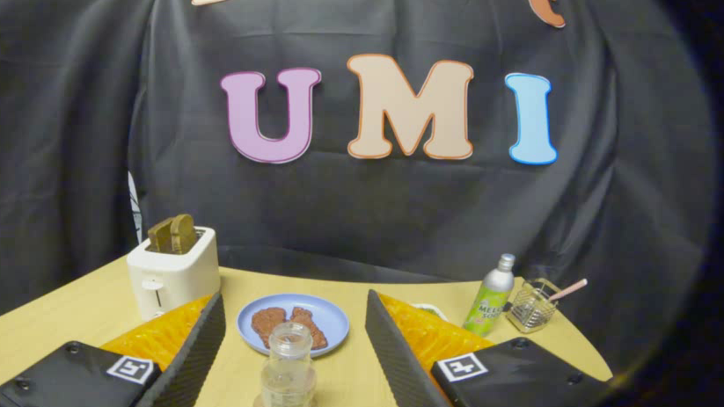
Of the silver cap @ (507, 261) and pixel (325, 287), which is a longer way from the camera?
pixel (325, 287)

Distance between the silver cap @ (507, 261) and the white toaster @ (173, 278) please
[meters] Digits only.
0.537

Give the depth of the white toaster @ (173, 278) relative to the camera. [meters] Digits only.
0.362

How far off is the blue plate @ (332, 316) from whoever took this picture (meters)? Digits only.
0.511

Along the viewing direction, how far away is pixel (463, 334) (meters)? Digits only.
0.100

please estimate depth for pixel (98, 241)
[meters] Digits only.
0.615

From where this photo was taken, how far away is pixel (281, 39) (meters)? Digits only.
0.677

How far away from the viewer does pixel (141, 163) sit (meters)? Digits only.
0.770

